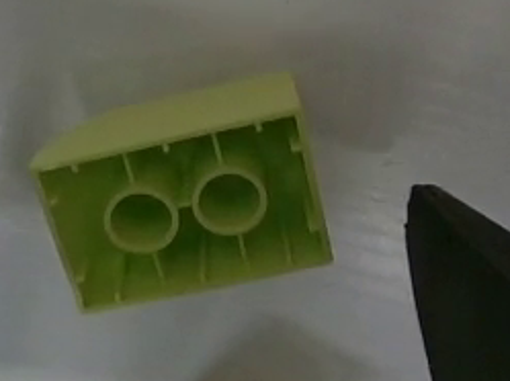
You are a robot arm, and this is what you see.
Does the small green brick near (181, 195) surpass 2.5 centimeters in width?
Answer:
yes
